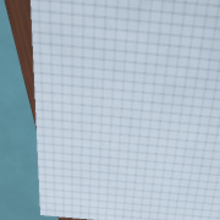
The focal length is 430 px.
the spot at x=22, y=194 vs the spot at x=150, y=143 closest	spot at x=150, y=143
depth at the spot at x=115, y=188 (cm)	43.8
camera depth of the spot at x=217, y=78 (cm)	37.3
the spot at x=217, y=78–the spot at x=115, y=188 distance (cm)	15.5
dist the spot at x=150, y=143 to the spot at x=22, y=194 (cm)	106.4
